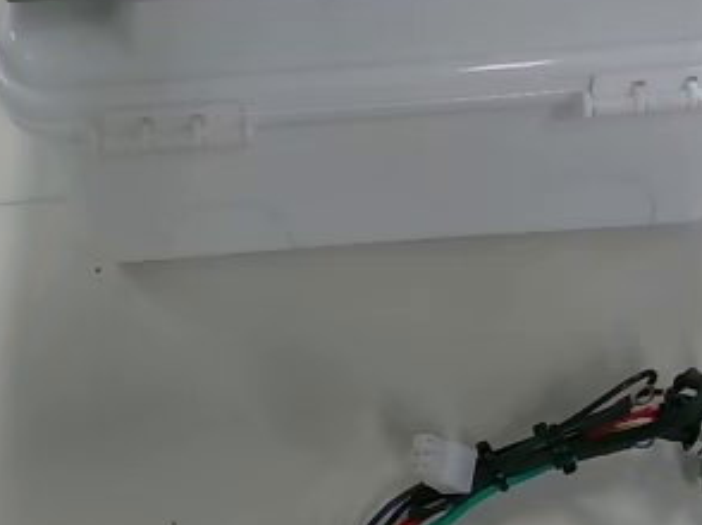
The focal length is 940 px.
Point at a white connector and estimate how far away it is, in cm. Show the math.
Pixel: (442, 466)
Edge pixels: (445, 440), (445, 492)
Apparent size = 492 - 440 = 52 px
Physical size ≈ 1.7 cm
Depth = focal length × physical size / apparent size = 940 × 1.7 / 52 = 30.7 cm
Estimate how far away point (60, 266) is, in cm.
37.5
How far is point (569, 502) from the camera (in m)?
0.32
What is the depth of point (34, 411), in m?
0.35
